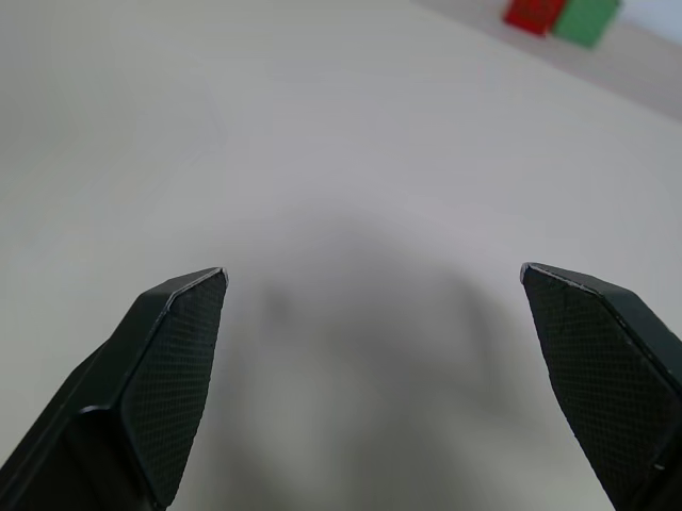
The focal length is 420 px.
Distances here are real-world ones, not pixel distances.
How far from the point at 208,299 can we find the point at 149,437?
0.109 feet

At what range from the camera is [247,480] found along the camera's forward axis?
0.10 meters

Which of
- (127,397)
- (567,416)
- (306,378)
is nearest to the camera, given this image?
(127,397)

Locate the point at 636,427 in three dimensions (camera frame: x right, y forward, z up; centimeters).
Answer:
(4.4, 6.1, -2.5)

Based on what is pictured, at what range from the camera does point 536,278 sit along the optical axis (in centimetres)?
9.3

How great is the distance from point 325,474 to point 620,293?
7.7cm

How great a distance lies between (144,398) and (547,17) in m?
0.42

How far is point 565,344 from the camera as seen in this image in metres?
0.08

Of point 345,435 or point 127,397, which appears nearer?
point 127,397

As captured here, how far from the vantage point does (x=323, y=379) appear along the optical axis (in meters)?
0.12

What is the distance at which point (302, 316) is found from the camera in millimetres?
130

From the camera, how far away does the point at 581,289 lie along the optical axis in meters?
0.08

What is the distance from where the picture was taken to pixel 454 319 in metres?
0.13

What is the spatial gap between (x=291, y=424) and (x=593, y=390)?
7.0 centimetres

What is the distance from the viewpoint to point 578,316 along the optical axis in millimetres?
77

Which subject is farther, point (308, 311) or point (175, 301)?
point (308, 311)

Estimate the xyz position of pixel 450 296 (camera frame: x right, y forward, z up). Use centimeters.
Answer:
(3.7, 13.6, -1.3)

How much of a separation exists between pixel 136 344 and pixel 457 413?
0.08 meters

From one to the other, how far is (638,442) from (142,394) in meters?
0.07

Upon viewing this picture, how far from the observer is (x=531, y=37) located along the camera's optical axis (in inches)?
13.90

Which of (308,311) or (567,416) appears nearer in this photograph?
(567,416)

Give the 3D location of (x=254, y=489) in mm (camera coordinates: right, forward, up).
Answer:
(-19, 96, -53)

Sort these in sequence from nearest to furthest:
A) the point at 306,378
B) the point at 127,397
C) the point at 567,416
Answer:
the point at 127,397
the point at 567,416
the point at 306,378
